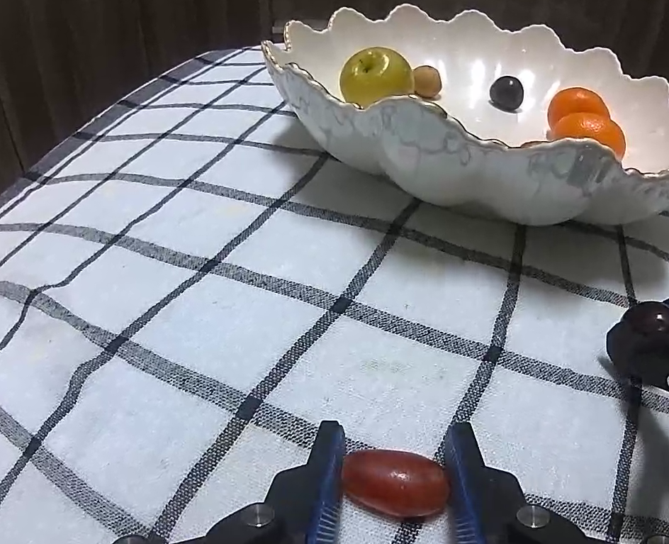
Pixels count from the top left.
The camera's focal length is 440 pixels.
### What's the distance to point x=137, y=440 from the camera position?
about 12.6 cm

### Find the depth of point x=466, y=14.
about 33.3 cm

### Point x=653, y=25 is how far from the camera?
about 55.4 cm

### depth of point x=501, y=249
about 19.5 cm

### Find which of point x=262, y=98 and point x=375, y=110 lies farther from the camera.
point x=262, y=98

